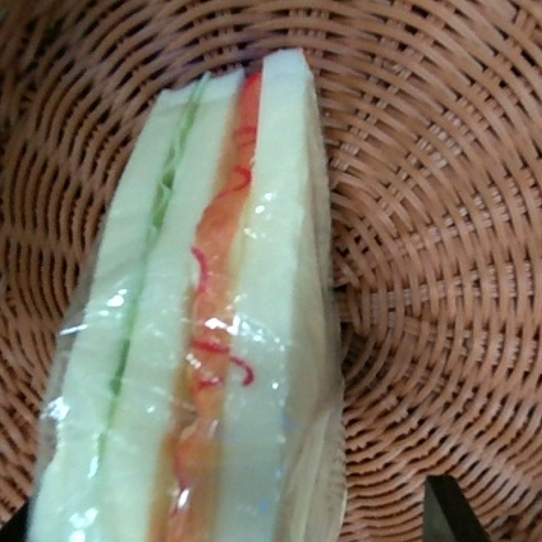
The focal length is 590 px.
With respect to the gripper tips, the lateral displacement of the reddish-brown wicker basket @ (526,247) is 78 mm right.
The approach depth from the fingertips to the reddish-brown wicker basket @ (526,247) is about 19 mm.
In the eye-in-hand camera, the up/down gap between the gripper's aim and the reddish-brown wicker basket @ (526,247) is 69 mm up.
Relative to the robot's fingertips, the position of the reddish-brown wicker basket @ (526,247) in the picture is higher.
